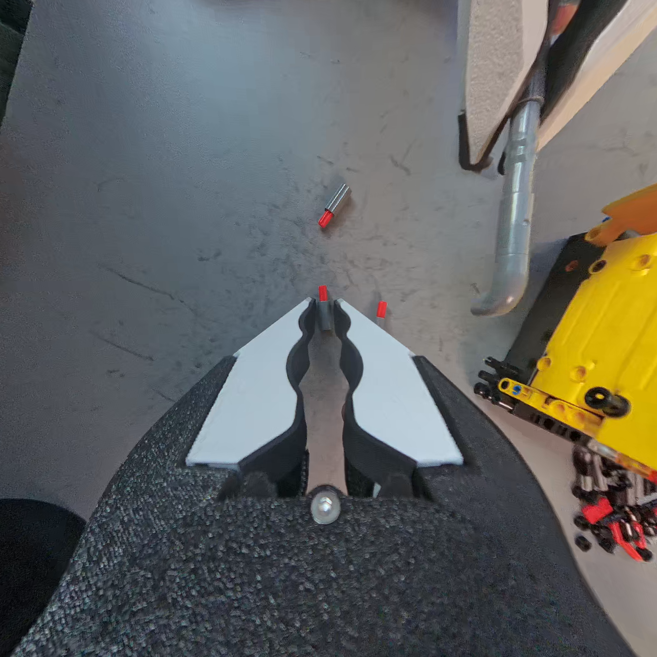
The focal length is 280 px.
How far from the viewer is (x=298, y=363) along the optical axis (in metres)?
0.10

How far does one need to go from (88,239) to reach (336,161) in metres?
0.14

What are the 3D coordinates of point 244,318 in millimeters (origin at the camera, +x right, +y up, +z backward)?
(-47, 6, -155)

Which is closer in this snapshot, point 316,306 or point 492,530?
point 492,530

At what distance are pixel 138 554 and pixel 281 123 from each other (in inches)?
7.01

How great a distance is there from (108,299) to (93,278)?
1.4cm

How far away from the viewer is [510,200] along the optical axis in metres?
0.07

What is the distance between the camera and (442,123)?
15.0cm

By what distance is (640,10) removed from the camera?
0.199ft

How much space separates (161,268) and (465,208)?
0.564 feet

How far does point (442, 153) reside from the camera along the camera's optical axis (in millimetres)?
152

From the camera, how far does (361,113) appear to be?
0.485 feet

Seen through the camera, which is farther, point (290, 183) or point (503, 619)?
point (290, 183)

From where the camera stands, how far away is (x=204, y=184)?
5.82 inches

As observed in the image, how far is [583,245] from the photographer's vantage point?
14.5 centimetres

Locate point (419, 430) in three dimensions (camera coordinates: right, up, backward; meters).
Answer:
(0.023, -0.026, -0.070)

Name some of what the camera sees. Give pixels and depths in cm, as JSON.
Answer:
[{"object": "red pin", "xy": [324, 313], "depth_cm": 15.3}]
